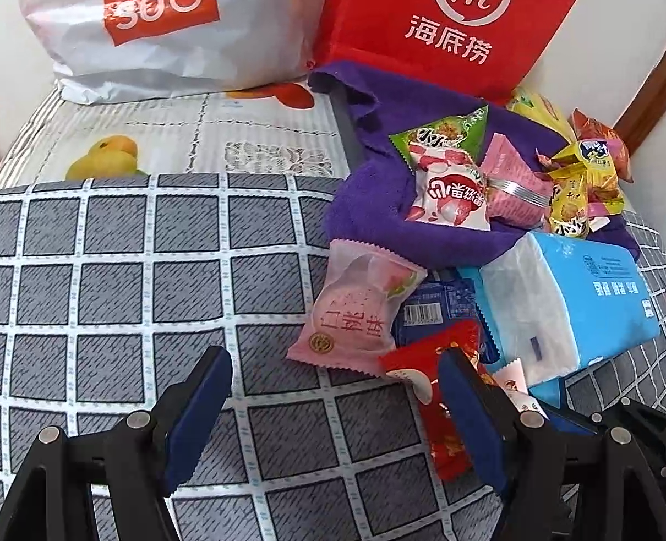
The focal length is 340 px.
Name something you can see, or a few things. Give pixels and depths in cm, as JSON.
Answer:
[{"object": "white grid", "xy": [121, 299], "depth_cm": 14.4}, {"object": "purple cloth", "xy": [380, 206], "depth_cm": 17.4}]

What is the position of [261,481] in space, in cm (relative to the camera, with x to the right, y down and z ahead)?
(-3.0, 8.9, 12.1)

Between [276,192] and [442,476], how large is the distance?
7.20 inches

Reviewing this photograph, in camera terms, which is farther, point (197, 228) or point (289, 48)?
point (289, 48)

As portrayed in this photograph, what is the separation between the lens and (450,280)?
0.675 feet

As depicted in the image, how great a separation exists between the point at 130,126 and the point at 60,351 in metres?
0.176

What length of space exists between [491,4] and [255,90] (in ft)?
0.806

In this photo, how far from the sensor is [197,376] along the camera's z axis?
3.69 inches

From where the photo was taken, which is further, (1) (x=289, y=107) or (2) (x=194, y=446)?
(1) (x=289, y=107)

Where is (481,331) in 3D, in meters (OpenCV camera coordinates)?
(0.082, 0.034, 0.173)

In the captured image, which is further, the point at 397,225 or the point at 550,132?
the point at 550,132

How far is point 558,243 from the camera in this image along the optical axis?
171 mm

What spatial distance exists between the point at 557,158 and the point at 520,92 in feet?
0.471

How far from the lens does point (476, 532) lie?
12.5 centimetres

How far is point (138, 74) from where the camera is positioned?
8.14 inches

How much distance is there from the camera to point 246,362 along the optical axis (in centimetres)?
14.7

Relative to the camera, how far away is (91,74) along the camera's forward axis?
0.191m

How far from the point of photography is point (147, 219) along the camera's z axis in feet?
0.537
